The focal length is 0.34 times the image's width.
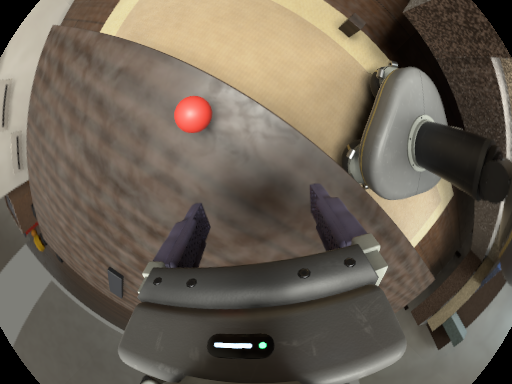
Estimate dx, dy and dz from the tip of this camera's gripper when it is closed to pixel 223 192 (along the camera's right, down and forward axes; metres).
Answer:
(-0.045, -0.013, 0.081)

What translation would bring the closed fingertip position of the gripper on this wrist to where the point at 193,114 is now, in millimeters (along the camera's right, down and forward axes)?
(-64, -92, 4)

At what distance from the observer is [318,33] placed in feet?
1.459

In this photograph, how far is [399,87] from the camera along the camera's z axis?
0.312 meters

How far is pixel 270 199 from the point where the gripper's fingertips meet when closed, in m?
0.088

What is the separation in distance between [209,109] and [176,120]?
1.48 inches

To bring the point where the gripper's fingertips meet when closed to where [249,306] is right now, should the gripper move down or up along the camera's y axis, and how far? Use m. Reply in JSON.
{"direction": "down", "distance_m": 0.023}

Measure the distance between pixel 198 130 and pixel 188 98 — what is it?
0.038 m

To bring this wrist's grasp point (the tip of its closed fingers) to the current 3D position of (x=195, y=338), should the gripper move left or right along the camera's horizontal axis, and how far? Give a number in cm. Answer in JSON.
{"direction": "left", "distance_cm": 1.9}

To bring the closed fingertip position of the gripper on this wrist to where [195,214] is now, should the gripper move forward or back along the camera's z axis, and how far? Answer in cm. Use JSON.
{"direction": "back", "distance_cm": 1.9}

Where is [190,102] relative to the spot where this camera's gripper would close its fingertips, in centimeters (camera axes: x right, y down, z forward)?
(-6.8, -10.5, 0.1)

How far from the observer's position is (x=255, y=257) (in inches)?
11.32

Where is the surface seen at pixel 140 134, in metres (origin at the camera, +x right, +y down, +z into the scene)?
(-0.160, -0.079, 0.195)

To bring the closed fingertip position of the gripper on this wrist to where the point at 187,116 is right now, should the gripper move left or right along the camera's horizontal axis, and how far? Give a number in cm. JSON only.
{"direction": "left", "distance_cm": 7.0}

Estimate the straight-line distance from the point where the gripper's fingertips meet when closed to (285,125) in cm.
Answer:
10.9

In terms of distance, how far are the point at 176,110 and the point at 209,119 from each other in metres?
0.038

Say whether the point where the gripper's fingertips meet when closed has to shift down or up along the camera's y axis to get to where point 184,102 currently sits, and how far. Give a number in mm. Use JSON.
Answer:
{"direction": "up", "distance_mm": 107}

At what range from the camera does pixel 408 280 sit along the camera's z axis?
0.384 meters

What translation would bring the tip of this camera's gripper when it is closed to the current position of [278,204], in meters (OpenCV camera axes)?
(0.031, 0.004, 0.090)

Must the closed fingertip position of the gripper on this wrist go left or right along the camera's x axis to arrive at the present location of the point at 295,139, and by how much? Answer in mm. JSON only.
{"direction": "right", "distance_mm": 48}
